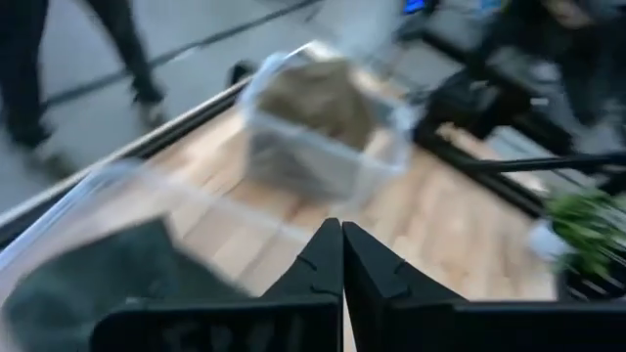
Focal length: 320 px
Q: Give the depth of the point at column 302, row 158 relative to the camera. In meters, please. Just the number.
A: 0.50
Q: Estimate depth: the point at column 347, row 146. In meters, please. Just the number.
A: 0.56
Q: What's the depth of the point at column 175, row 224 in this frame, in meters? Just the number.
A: 0.47
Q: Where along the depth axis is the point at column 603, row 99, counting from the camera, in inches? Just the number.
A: 11
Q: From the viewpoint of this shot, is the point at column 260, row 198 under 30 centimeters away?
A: nope
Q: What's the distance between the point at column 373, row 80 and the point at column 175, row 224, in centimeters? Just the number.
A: 75
